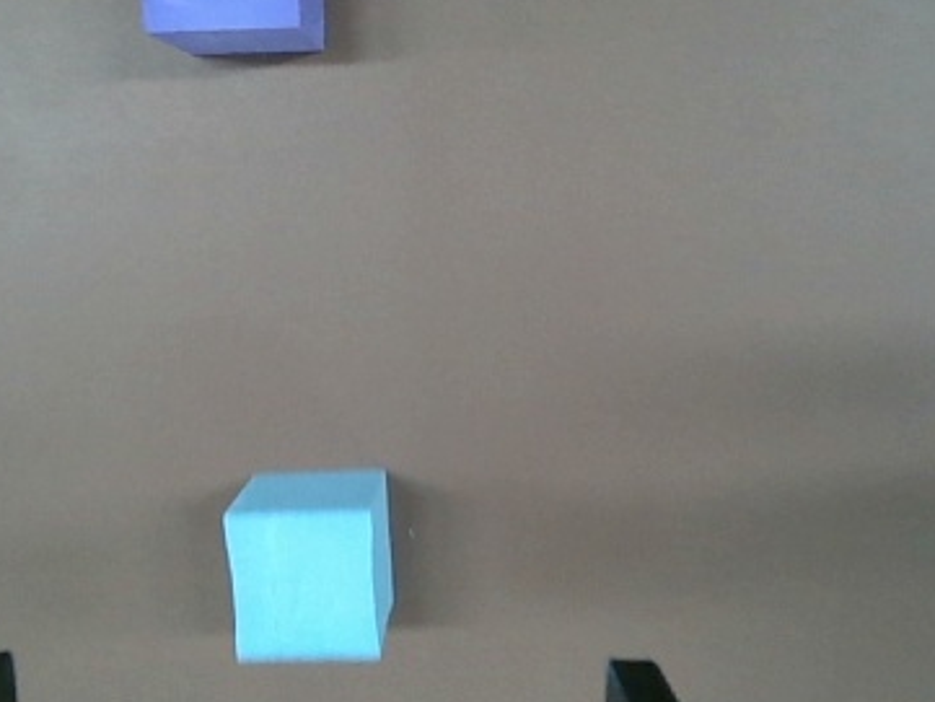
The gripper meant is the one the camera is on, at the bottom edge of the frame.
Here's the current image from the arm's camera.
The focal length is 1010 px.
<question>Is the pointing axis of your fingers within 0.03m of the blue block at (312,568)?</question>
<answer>Nope</answer>
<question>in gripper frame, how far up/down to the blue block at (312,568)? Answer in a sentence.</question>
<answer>The TCP, moving up or down in the gripper's own frame to center on the blue block at (312,568), needs to go 0.07m down.</answer>
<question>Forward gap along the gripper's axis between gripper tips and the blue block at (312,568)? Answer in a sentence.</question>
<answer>The remaining forward travel before the fingers are even with the blue block at (312,568) is 0.22m.</answer>
